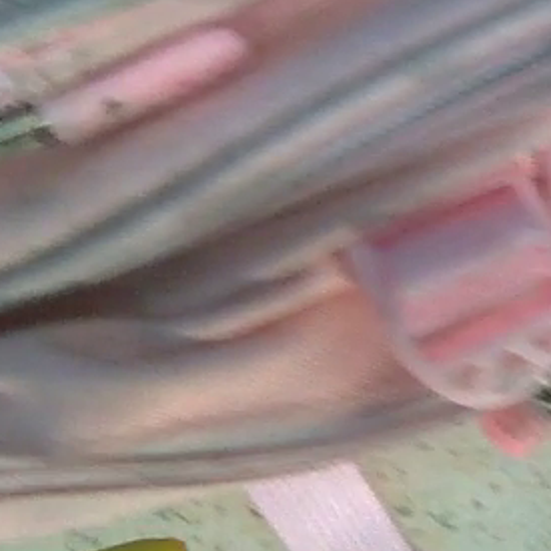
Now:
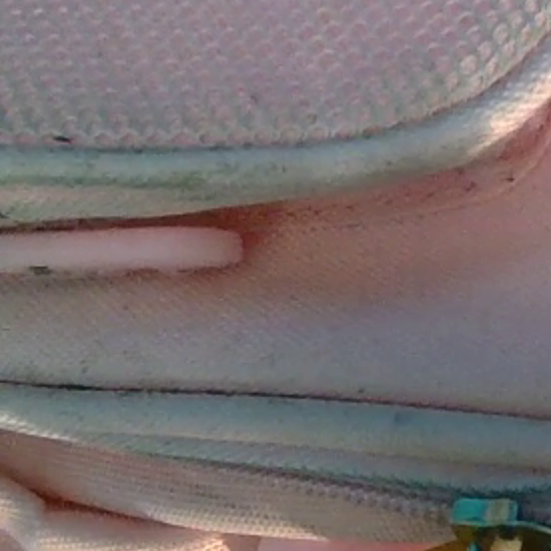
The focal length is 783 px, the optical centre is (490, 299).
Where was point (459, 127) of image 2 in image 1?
moved
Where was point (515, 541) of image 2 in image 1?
moved
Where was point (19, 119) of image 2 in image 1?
moved
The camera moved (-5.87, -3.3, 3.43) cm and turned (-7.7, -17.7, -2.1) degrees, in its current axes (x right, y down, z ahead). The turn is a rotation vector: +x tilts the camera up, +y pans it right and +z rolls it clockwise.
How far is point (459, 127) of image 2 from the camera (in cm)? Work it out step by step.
Same point in image 1: it moved, so can't triangulate
Depth ≈ 8.3 cm
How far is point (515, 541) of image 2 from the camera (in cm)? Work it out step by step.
Same point in image 1: it moved, so can't triangulate
Depth ≈ 8.5 cm
